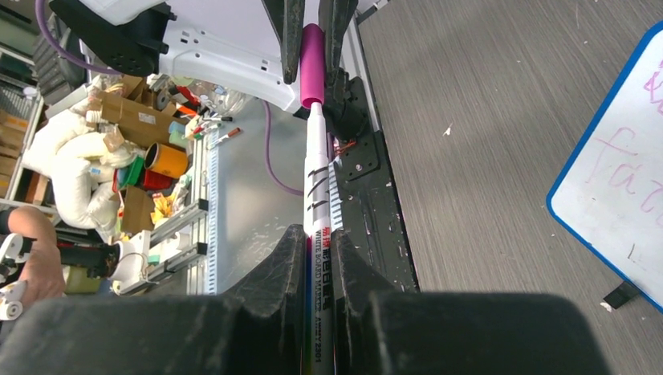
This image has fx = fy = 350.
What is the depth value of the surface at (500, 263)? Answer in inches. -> 16.4in
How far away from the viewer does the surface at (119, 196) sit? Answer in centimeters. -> 284.2cm
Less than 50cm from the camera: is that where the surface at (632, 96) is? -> Yes
